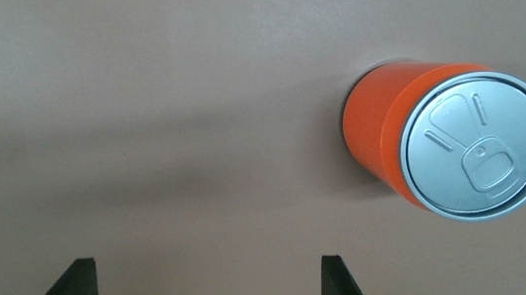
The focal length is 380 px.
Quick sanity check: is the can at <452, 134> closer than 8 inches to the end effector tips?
No.
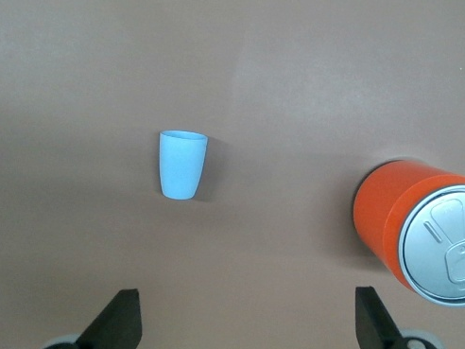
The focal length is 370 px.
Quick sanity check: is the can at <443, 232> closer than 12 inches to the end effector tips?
No.
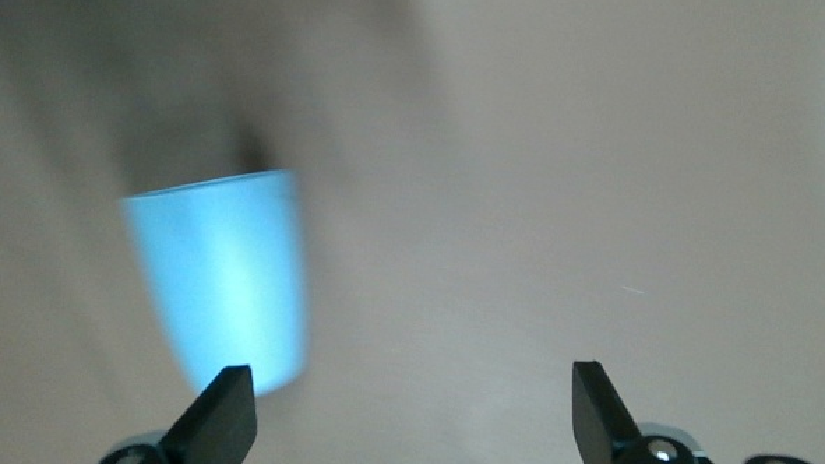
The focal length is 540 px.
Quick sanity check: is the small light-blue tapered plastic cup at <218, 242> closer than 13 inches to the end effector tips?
Yes.
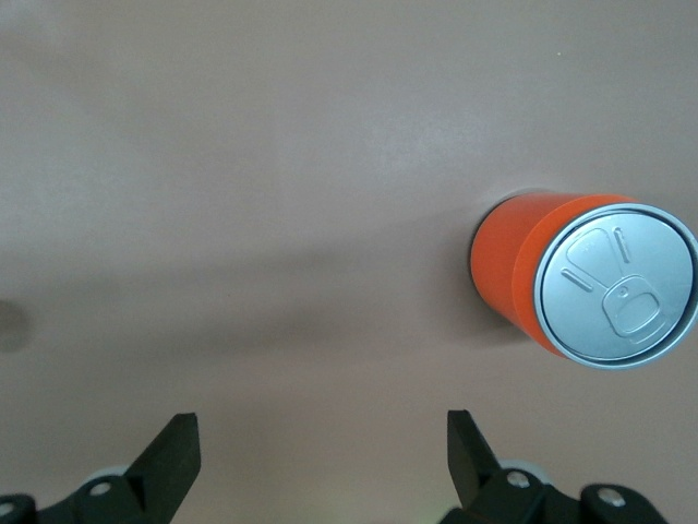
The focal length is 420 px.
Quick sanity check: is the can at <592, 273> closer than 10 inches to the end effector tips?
No.
